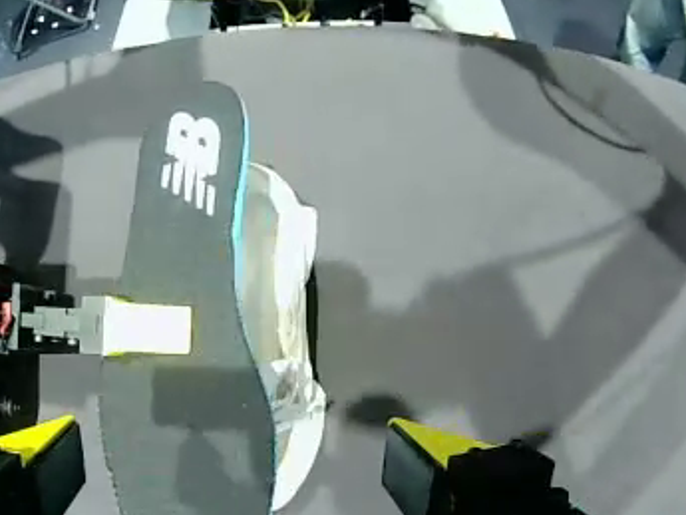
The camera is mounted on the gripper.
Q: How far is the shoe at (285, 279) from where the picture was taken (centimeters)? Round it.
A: It's 30 cm away.
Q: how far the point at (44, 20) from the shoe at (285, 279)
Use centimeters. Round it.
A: 201 cm or so.
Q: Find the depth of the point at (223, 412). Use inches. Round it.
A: Roughly 7 in from the viewpoint.
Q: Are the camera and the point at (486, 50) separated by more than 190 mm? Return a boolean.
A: True
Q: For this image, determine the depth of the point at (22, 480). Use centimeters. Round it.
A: Depth: 6 cm.
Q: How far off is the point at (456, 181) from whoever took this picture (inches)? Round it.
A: Looks like 16 in.
